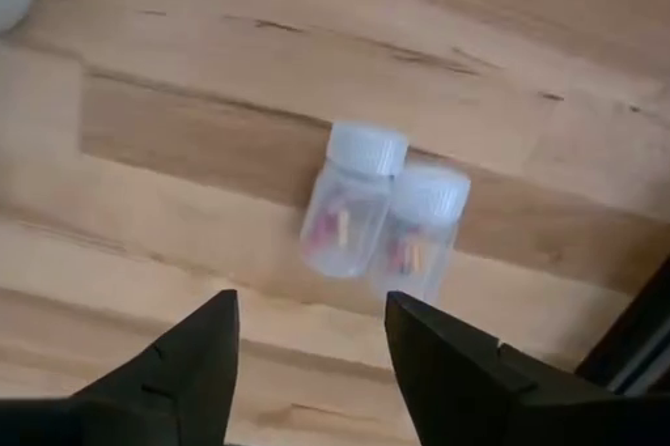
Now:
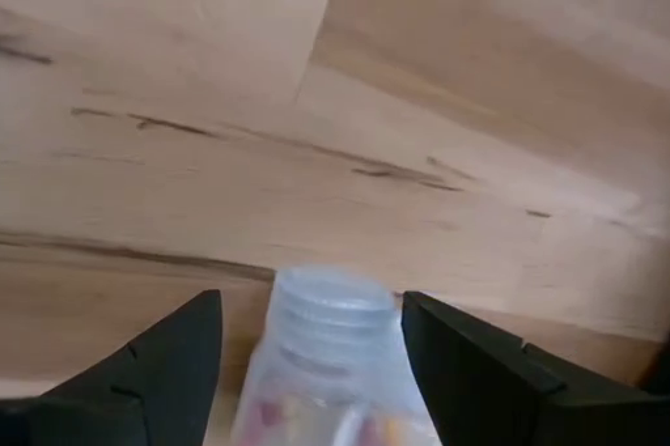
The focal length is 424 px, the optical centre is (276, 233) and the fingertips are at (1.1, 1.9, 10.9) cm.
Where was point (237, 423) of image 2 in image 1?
[305, 226]
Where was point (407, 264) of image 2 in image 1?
[432, 128]
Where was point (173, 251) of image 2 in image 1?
[271, 106]
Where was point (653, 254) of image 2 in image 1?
out of view
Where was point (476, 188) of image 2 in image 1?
[494, 74]
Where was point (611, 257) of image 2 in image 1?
[634, 142]
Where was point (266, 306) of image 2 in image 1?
[327, 147]
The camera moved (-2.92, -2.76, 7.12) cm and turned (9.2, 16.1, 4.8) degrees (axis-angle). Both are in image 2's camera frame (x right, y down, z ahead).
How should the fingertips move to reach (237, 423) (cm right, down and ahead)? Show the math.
In image 1: (305, 226)
Lens distortion: small
Corrected for the turn = (305, 226) rotated by (-9.2, -16.1, -4.8) degrees = (186, 298)
Shift in y = 298 - 423 = -125 px
Pixels from centre = 298 - 233 = 65 px
Depth = (focal length · move down - pixels from centre · move ahead) / shift = (424 · (-2.76) - 65 · 7.12) / (-125) = (-1170.24 - 462.8) / (-125) = -1633.04 / (-125) = 13.1 cm
Right of the camera = (x - centre x) · depth / focal length = (237 - 276) · 13.1 / 424 = -1.2 cm
Down from the camera = (y - centre y) · depth / focal length = (423 - 233) · 13.1 / 424 = 5.9 cm
From the fingertips = (right, down, depth) - fingertips = (-1.2, 5.9, 13.1) - (1.1, 1.9, 10.9) = (-2.3, 4.0, 2.2) cm
Would closing now pinch that exact spot? no
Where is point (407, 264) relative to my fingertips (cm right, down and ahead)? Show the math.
In image 1: (432, 128)
Lens distortion: small
Corrected for the turn = (432, 128) rotated by (-9.2, -16.1, -4.8) degrees = (298, 195)
Shift in x = 298 - 407 = -109 px
Pixels from centre = 298 - 276 = 22 px
Depth = (focal length · move right - pixels from centre · move ahead) / shift = (424 · (-2.92) - 22 · 7.12) / (-109) = (-1238.08 - 156.64) / (-109) = -1394.72 / (-109) = 12.8 cm
Right of the camera = (x - centre x) · depth / focal length = (407 - 276) · 12.8 / 424 = 4.0 cm
Down from the camera = (y - centre y) · depth / focal length = (264 - 233) · 12.8 / 424 = 0.9 cm
From the fingertips = (right, down, depth) - fingertips = (4.0, 0.9, 12.8) - (1.1, 1.9, 10.9) = (2.9, -1.0, 1.9) cm
Would closing now pinch that exact spot? no
